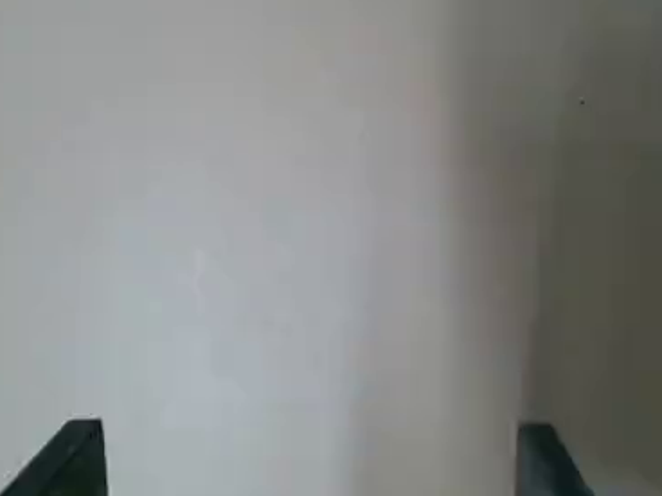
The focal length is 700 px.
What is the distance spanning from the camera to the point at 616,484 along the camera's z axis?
613 millimetres

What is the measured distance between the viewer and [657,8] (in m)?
0.559

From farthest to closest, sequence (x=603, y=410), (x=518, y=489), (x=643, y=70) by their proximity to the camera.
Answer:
(x=603, y=410)
(x=643, y=70)
(x=518, y=489)

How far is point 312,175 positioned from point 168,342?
19.1 cm

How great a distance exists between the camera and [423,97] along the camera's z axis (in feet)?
1.891

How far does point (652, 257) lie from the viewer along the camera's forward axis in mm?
586

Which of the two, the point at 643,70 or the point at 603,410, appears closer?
the point at 643,70

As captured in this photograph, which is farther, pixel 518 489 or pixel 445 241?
pixel 445 241

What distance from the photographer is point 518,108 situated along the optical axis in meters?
0.574

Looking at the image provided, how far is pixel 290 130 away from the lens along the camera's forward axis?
0.585 metres

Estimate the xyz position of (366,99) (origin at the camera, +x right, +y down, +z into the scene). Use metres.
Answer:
(0.030, -0.125, 0.579)

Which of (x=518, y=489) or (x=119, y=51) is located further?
(x=119, y=51)

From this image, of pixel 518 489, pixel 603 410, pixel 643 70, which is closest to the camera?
pixel 518 489

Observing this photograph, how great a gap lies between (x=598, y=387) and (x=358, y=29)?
368 mm

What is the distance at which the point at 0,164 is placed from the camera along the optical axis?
1.969 ft

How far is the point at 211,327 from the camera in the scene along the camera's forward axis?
61.1cm

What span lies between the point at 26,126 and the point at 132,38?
0.118m

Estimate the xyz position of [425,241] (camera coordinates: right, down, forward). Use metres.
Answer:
(0.080, -0.006, 0.593)

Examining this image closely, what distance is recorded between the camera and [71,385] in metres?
0.623

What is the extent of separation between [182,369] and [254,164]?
18.9cm

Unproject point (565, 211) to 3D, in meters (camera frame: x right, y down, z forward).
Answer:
(0.199, -0.031, 0.584)

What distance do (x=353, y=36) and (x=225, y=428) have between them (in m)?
0.355

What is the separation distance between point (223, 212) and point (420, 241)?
168mm
